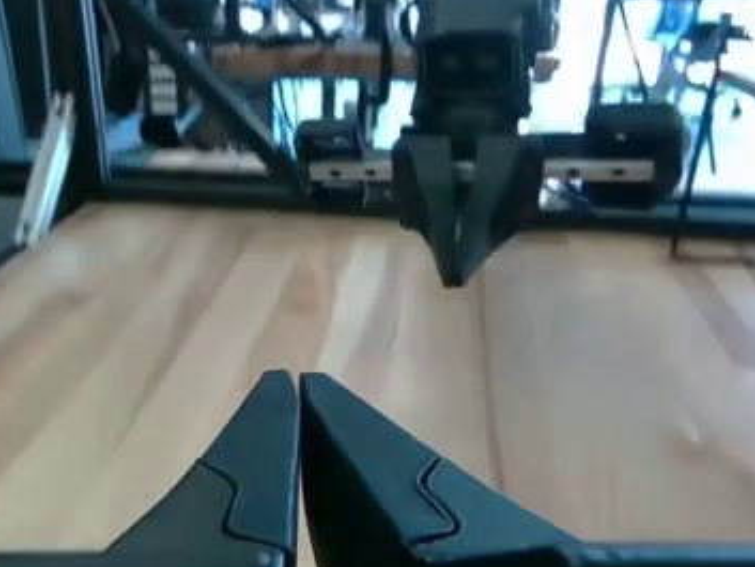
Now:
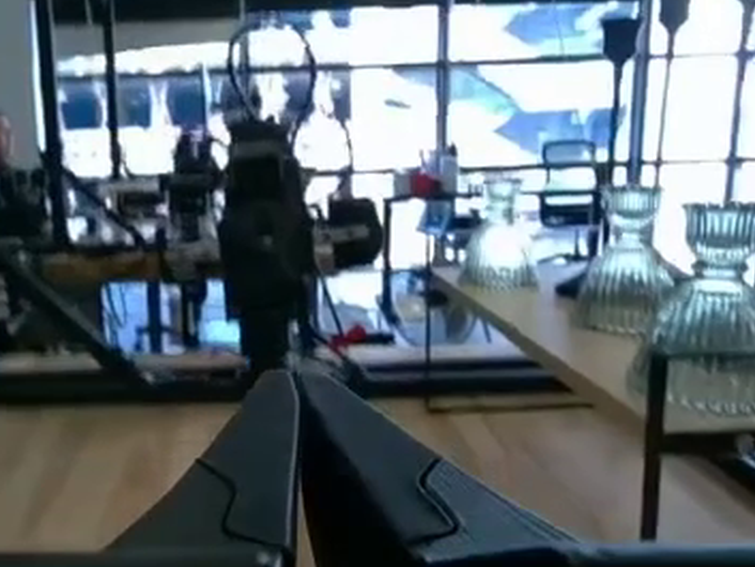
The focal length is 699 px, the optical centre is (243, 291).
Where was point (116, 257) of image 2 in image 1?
[292, 50]
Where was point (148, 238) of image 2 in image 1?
[328, 29]
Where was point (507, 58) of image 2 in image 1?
out of view
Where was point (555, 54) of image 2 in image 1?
out of view
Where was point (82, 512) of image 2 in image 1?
[232, 335]
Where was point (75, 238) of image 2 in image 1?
[249, 27]
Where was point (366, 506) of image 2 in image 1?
on the gripper
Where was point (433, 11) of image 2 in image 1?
out of view
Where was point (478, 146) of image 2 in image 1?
out of view
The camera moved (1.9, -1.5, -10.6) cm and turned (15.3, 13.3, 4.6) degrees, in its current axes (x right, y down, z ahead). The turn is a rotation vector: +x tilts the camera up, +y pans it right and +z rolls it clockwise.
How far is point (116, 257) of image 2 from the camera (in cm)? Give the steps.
Same point in image 1: (292, 50)
Lens distortion: small
Corrected for the turn = (292, 50) rotated by (-15.3, -13.3, -4.6) degrees = (118, 248)
Disparity in y = 248 - 257 = -9 px, too small to triangulate
Depth by eye ~ 185.6 cm
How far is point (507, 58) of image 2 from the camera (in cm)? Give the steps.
Same point in image 1: out of view, so can't triangulate
Depth by eye ~ 375.5 cm
